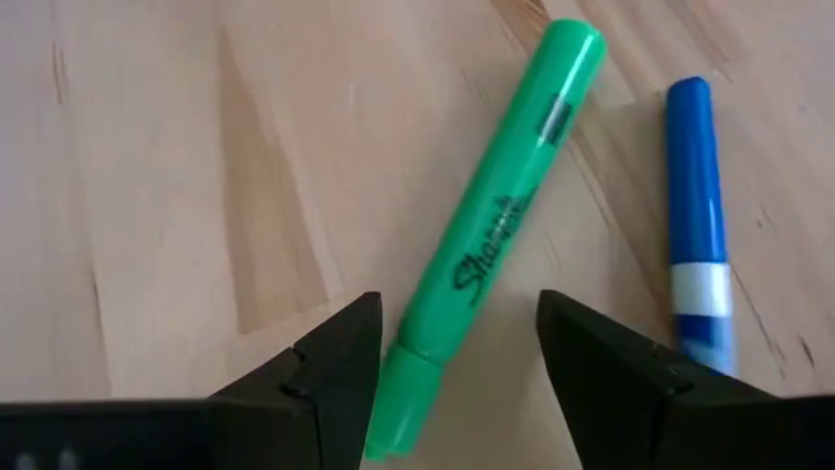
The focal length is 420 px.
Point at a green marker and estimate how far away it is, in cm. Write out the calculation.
Position in the image: (489, 282)
Edges: (447, 226), (505, 254)
Apparent size = √((505 − 447)² + (254 − 226)²) = 64 px
True size ≈ 1.6 cm
Distance = focal length × true size ÷ apparent size = 420 × 1.6 ÷ 64 = 10.5 cm
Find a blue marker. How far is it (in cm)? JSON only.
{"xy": [697, 229], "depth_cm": 9.8}
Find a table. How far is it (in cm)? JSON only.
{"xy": [158, 170], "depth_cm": 15.0}
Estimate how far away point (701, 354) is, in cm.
9.5
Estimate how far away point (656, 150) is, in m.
0.11
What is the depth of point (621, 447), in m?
0.07
